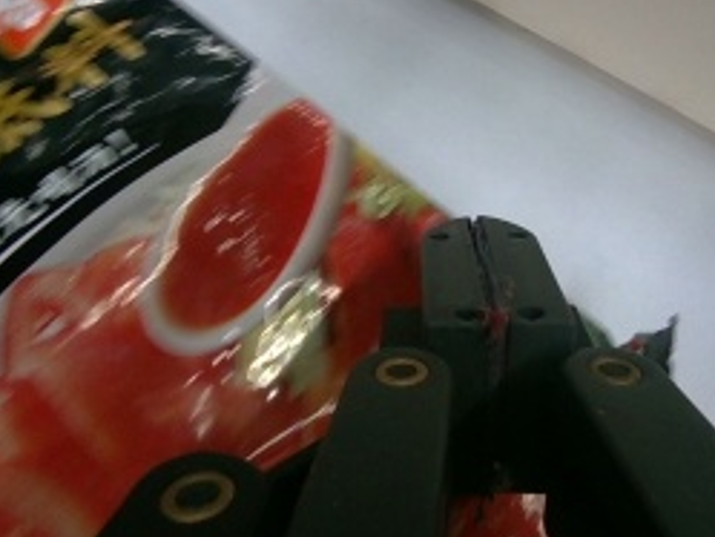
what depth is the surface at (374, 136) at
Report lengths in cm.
approximately 14.9 centimetres

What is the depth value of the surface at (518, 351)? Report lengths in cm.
approximately 7.6 centimetres

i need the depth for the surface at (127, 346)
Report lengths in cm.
approximately 9.5 centimetres

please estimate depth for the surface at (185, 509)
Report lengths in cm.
approximately 5.8 centimetres

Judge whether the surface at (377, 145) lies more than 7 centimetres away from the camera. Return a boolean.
true

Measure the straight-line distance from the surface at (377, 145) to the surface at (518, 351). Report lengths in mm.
approximately 84 millimetres

